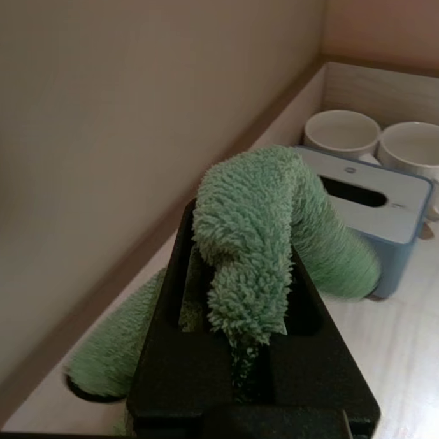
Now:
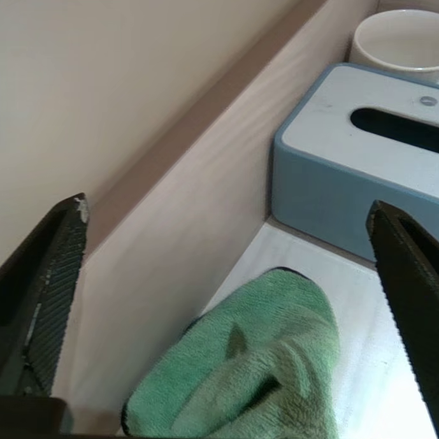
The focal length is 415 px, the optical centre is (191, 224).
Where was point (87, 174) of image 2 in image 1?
[155, 210]
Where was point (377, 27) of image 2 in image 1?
[319, 123]
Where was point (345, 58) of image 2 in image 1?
[301, 142]
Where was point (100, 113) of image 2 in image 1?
[164, 179]
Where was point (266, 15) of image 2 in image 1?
[246, 122]
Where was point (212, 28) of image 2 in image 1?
[216, 134]
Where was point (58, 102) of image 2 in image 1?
[149, 174]
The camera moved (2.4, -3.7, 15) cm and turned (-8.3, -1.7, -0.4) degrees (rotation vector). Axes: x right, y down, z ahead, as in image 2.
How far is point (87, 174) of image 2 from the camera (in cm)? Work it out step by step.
Match in image 1: (155, 210)
Lens distortion: small
Corrected for the turn = (155, 210) rotated by (8.3, 1.7, 0.4) degrees = (167, 149)
Shift in x = 167 - 87 = 80 px
Pixels from centre = 167 - 191 = -24 px
Depth = (focal length × move right - pixels from centre × move ahead) / shift = (415 × 2.4 - (-24) × 15) / 80 = (996 - (-360)) / 80 = 1356 / 80 = 16.9 cm
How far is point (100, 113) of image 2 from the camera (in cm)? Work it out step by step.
Match in image 1: (164, 179)
Lens distortion: small
Corrected for the turn = (164, 179) rotated by (8.3, 1.7, 0.4) degrees = (176, 117)
Shift in x = 176 - 100 = 76 px
Pixels from centre = 176 - 191 = -15 px
Depth = (focal length × move right - pixels from centre × move ahead) / shift = (415 × 2.4 - (-15) × 15) / 76 = (996 - (-225)) / 76 = 1221 / 76 = 16.1 cm
